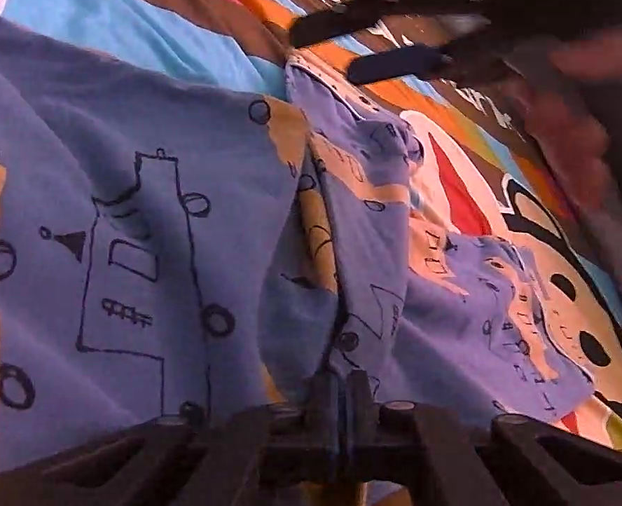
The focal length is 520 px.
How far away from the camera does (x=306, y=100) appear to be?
0.289 metres

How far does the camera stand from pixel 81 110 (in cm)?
16.7

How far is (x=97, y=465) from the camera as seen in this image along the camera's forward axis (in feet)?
0.259

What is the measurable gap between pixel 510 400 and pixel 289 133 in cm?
16.1

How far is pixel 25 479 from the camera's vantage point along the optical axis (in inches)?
2.60

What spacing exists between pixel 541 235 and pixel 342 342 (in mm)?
376

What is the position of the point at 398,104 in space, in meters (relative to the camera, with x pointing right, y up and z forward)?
(0.074, 0.128, 0.433)

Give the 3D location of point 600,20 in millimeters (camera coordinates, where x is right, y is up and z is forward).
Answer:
(115, 94, 170)

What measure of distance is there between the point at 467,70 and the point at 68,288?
8.21 inches

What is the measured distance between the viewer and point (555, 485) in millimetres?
65

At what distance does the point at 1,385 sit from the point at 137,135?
0.335 ft

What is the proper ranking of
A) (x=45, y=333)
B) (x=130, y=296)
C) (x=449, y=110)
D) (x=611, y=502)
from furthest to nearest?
(x=449, y=110) → (x=130, y=296) → (x=45, y=333) → (x=611, y=502)

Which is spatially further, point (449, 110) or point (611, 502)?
point (449, 110)

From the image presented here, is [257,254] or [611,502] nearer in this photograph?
[611,502]

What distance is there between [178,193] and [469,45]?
0.498ft

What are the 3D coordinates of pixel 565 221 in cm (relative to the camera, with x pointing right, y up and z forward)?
(30.1, 3.9, 56.6)

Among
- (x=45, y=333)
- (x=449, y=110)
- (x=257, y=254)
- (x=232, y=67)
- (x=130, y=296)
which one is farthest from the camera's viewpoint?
(x=449, y=110)

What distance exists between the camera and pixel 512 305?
1.049ft

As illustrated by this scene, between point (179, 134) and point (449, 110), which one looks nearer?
point (179, 134)

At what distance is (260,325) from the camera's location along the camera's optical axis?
16.0 cm

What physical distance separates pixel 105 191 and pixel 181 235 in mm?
30

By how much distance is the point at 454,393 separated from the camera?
0.646ft

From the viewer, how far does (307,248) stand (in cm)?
18.9
